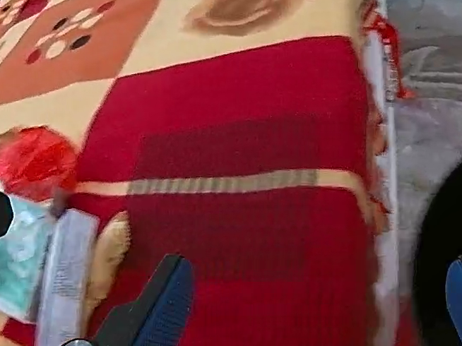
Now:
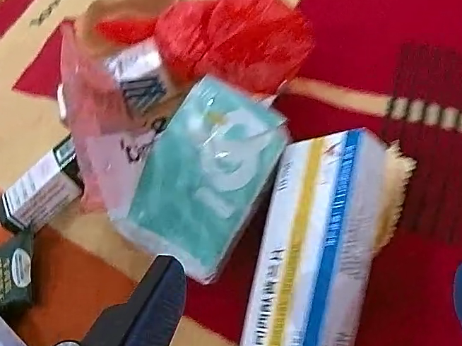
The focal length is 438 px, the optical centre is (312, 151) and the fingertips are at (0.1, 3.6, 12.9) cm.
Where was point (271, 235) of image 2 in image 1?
[43, 289]
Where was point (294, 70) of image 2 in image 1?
[69, 178]
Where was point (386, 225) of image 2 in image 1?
[105, 275]
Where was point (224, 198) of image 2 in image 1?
[21, 266]
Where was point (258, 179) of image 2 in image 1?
[38, 252]
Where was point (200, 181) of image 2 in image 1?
[8, 258]
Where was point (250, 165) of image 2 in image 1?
[31, 244]
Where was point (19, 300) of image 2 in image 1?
out of view
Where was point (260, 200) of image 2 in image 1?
[42, 266]
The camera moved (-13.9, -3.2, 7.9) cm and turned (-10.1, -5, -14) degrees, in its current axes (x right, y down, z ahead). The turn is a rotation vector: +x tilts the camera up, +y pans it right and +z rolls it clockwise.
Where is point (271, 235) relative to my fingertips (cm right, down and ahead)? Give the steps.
Match in image 1: (43, 289)
Lens distortion: too large to triangulate
Depth ≈ 16.6 cm
Right of the camera = (x − centre x) × depth ÷ focal length = (271 − 312) × 16.6 ÷ 438 = -1.6 cm
Down from the camera = (y − centre y) × depth ÷ focal length = (235 − 151) × 16.6 ÷ 438 = 3.2 cm
Offset = (right, down, depth) − fingertips = (-1.6, 3.2, 16.6) − (0.1, 3.6, 12.9) = (-1.7, -0.4, 3.7) cm
Between the fingers? no
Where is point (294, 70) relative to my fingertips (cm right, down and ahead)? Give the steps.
Match in image 1: (69, 178)
Lens distortion: too large to triangulate
Depth ≈ 21.8 cm
Right of the camera = (x − centre x) × depth ÷ focal length = (294 − 312) × 21.8 ÷ 438 = -0.9 cm
Down from the camera = (y − centre y) × depth ÷ focal length = (70 − 151) × 21.8 ÷ 438 = -4.0 cm
Offset = (right, down, depth) − fingertips = (-0.9, -4.0, 21.8) − (0.1, 3.6, 12.9) = (-1.0, -7.6, 8.9) cm
Between the fingers? no
